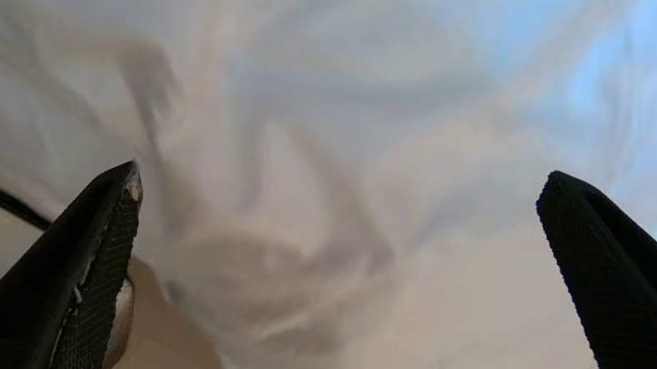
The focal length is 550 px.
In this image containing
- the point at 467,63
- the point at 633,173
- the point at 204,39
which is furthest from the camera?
the point at 633,173

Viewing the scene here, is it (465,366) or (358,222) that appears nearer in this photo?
(358,222)

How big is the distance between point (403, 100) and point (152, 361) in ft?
3.22

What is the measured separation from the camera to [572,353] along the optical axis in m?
0.65

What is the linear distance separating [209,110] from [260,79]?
26 millimetres

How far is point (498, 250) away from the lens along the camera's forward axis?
0.40 m

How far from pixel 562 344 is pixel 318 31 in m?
0.51

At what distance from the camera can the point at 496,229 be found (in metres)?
0.38

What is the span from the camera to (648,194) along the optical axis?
18.87 inches

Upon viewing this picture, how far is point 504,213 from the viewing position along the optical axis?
0.37 metres

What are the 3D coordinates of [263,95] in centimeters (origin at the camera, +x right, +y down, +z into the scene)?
(-2.8, -3.8, 23.9)

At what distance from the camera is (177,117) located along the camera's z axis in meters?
0.24

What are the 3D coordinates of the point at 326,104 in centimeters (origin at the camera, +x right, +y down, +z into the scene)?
(-0.1, -3.6, 25.4)

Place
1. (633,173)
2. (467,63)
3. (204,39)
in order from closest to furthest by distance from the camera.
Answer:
(204,39) → (467,63) → (633,173)

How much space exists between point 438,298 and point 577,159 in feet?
0.45

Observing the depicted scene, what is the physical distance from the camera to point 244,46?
0.737 feet

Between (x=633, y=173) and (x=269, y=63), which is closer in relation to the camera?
(x=269, y=63)

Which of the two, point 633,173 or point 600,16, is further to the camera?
point 633,173

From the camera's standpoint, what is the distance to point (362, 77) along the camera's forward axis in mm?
254

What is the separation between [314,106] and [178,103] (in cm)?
6.1

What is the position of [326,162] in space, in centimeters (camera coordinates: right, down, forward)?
(-0.1, -1.0, 28.0)

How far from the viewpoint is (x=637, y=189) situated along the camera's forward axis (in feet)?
1.48

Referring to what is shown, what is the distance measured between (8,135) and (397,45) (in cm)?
20.6
